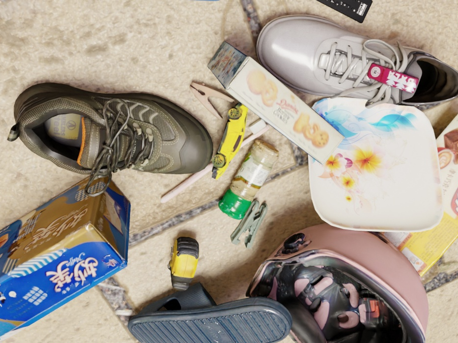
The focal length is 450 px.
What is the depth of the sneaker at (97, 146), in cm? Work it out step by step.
Edge pixels: (7, 135), (211, 158)
Real size across the line of sight ~ 23.2 cm
Size in pixels = sqrt((211 - 7)**2 + (158 - 135)**2) = 205 px
Depth = focal length * real size / size in pixels = 450 * 23.2 / 205 = 50.9 cm
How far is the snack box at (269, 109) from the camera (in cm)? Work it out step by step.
Edge pixels: (214, 54), (334, 150)
Real size across the line of sight ~ 18.1 cm
Size in pixels = sqrt((334 - 214)**2 + (150 - 54)**2) = 154 px
Depth = focal length * real size / size in pixels = 450 * 18.1 / 154 = 52.9 cm
